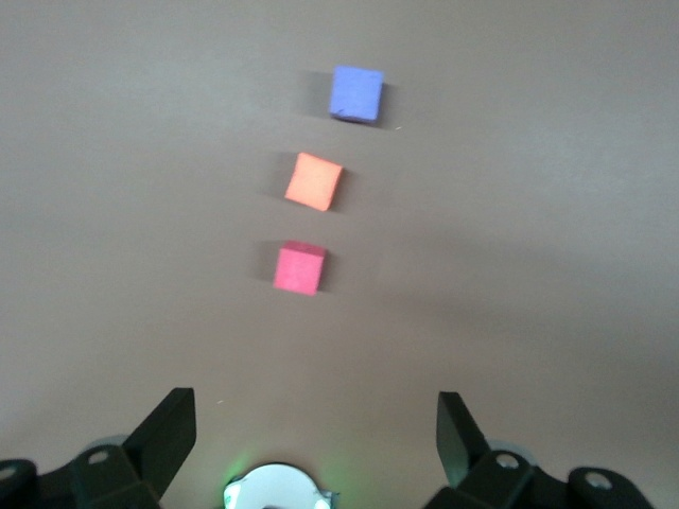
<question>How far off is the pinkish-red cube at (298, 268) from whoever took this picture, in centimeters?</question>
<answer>58.2 centimeters.</answer>
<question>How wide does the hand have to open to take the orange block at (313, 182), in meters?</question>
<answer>0.063 meters.</answer>
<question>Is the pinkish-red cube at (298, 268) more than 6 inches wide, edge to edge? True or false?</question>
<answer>False.</answer>
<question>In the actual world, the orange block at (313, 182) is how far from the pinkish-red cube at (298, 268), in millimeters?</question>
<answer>122 millimeters.</answer>
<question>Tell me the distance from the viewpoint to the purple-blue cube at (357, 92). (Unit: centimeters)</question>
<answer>52.6 centimeters.</answer>
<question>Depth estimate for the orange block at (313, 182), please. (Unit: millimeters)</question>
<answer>554 millimeters.</answer>
